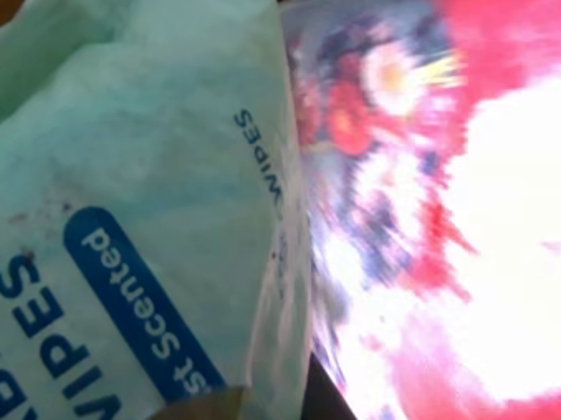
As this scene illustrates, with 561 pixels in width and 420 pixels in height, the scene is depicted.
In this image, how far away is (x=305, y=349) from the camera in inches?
2.91

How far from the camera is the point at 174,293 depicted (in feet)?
0.222

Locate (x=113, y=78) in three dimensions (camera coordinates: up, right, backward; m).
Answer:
(0.020, -0.026, -0.080)

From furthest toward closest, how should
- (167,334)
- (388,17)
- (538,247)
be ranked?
(538,247) > (388,17) > (167,334)

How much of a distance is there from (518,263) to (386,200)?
0.139 feet

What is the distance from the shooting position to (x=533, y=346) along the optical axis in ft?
0.513

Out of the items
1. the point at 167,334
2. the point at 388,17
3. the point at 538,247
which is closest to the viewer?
the point at 167,334

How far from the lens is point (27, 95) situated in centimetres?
8.5

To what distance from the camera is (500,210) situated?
0.140m

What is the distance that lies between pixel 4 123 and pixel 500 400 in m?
0.146

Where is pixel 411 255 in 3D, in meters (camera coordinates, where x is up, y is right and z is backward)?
(-0.011, 0.031, -0.135)

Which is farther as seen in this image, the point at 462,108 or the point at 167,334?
the point at 462,108

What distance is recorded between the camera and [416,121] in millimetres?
127

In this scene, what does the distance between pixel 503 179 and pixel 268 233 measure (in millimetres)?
85

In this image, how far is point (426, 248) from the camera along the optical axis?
13.6 cm

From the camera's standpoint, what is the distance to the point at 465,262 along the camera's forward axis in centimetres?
14.1

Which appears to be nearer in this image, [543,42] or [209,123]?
[209,123]

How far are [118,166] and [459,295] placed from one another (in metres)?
0.101

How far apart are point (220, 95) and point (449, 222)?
7.7 centimetres

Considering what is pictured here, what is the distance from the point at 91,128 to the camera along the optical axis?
7.5cm

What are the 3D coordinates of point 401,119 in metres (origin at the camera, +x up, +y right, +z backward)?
(0.021, 0.027, -0.126)

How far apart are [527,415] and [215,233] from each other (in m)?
0.132

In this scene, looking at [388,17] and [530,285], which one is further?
[530,285]
